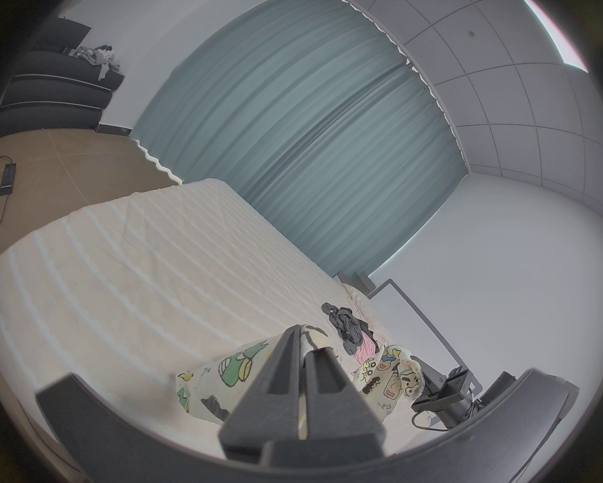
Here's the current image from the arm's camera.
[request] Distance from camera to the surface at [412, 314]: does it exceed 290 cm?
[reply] no
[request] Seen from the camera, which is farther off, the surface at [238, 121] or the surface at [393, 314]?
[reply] the surface at [393, 314]
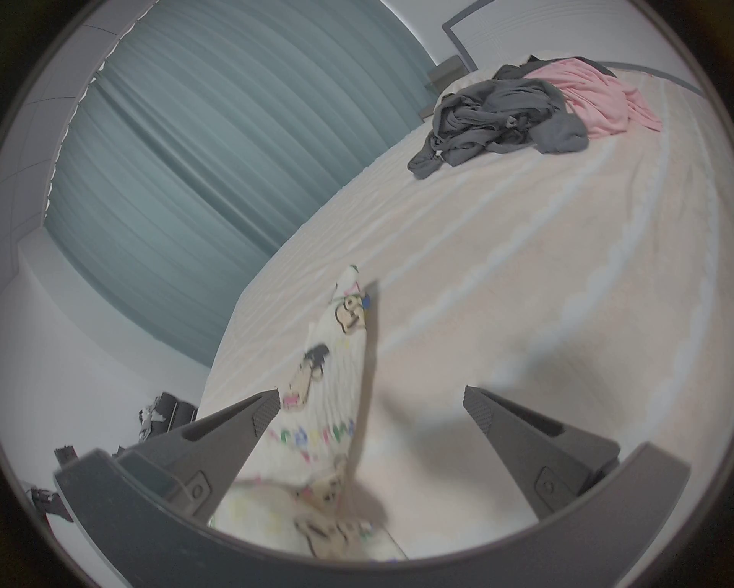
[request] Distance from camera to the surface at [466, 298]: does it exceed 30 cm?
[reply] no
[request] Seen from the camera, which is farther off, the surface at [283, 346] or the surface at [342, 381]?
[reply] the surface at [283, 346]
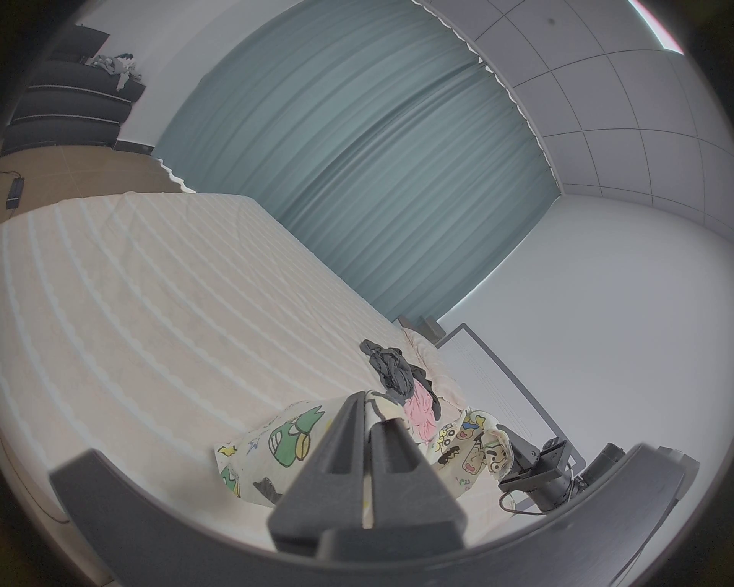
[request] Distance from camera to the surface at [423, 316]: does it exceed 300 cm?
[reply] no
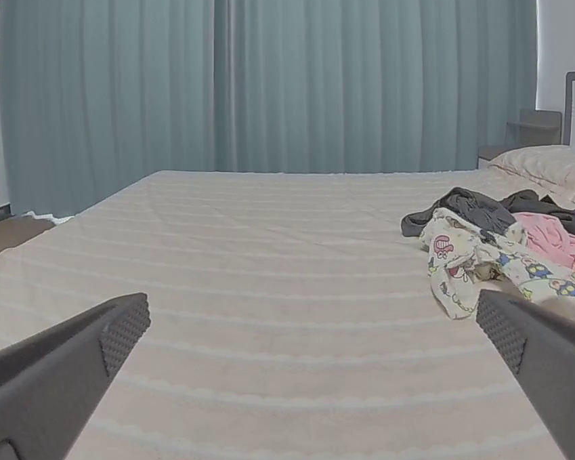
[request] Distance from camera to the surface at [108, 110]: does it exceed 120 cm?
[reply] yes
